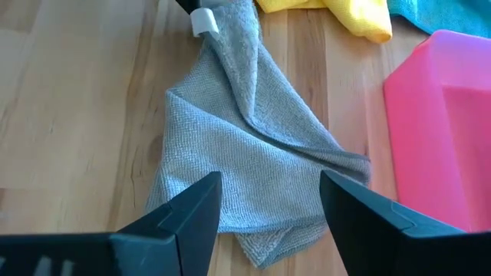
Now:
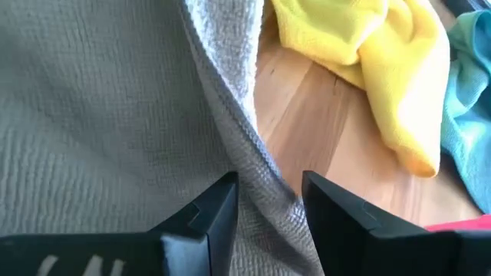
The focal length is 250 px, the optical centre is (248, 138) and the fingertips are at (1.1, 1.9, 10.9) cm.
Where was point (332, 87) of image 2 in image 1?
[307, 18]
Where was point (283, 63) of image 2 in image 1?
[271, 23]
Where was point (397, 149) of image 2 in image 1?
[363, 34]
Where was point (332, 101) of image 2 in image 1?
[311, 27]
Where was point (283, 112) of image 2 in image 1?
[286, 51]
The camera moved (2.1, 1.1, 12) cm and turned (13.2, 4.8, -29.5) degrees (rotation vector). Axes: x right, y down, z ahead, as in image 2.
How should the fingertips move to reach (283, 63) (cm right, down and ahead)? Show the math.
Match in image 1: (271, 23)
Lens distortion: small
Without the rotation = (271, 23) rotated by (-13.2, -4.8, 29.5) degrees = (286, 104)
Shift in y = 104 − 63 = 41 px
Pixels from centre = 104 − 138 = -34 px
Depth = (focal length × move down − pixels from centre × move ahead) ÷ shift = (250 × 1.1 − (-34) × 12) ÷ 41 = (275 − (-408)) ÷ 41 = 683 ÷ 41 = 16.7 cm
Right of the camera = (x − centre x) × depth ÷ focal length = (283 − 248) × 16.7 ÷ 250 = 2.3 cm
Down from the camera = (y − centre y) × depth ÷ focal length = (63 − 138) × 16.7 ÷ 250 = -5.0 cm
From the fingertips = (right, down, depth) − fingertips = (2.3, -5.0, 16.7) − (1.1, 1.9, 10.9) = (1.2, -6.9, 5.8) cm
Between the fingers? no
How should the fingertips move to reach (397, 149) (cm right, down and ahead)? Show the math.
Match in image 1: (363, 34)
Lens distortion: small
Without the rotation = (363, 34) rotated by (-13.2, -4.8, 29.5) degrees = (355, 155)
Shift in x = 355 − 397 = -42 px
Pixels from centre = 355 − 248 = 107 px
Depth = (focal length × move right − pixels from centre × move ahead) ÷ shift = (250 × 2.1 − 107 × 12) ÷ (-42) = (525 − 1284) ÷ (-42) = -759 ÷ (-42) = 18.1 cm
Right of the camera ≈ 11.0 cm
Down from the camera ≈ 0.8 cm
From the fingertips = (right, down, depth) − fingertips = (11.0, 0.8, 18.1) − (1.1, 1.9, 10.9) = (9.9, -1.1, 7.2) cm
Between the fingers? no
